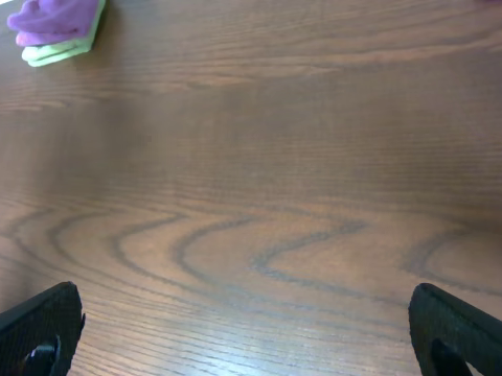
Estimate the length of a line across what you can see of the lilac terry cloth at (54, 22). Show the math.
Actual span ~ 15.0 cm
Edge pixels: (7, 22), (91, 22)
Span in pixels = 91 - 7 = 84 px
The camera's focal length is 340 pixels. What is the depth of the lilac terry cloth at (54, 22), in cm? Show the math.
Depth = focal length * actual span / span in pixels = 340 * 15.0 / 84 = 60.7 cm
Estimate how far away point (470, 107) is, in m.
0.313
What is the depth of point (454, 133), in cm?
31.0
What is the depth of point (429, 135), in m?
0.318
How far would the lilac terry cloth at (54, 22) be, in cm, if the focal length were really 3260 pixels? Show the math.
Depth = focal length * actual span / span in pixels = 3260 * 15.0 / 84 = 582.1 cm
